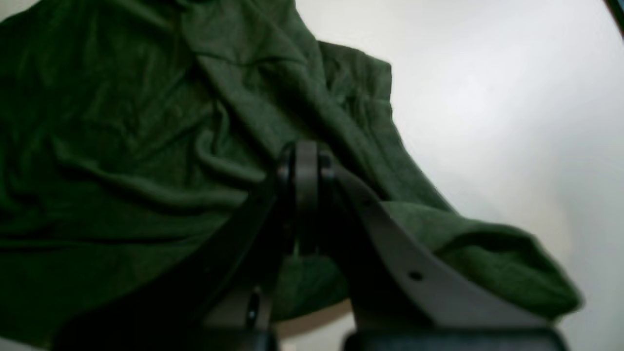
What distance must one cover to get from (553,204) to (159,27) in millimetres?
321

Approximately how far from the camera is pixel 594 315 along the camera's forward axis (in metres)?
0.15

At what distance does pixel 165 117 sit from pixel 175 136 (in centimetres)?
2.1

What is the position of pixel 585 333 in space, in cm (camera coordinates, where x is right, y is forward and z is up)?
(16.2, 15.4, -9.3)

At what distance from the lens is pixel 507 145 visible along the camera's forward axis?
176 mm

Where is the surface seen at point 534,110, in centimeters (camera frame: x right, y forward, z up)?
(15.0, 17.8, 4.4)

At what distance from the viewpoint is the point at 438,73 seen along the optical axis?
18.9cm

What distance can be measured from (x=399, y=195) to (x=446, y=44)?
0.12 m

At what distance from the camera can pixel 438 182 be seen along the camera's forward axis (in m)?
0.17

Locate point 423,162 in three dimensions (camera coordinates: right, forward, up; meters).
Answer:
(0.075, 0.178, 0.009)

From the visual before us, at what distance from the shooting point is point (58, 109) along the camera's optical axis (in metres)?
0.22

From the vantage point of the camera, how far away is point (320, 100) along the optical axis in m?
0.19

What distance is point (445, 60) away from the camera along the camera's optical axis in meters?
0.19

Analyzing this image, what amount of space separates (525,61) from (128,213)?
0.30m

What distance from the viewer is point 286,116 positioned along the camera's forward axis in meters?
0.20

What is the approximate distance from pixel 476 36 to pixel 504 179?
0.346ft

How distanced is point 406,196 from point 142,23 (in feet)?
0.84

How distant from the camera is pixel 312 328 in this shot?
15.2 centimetres
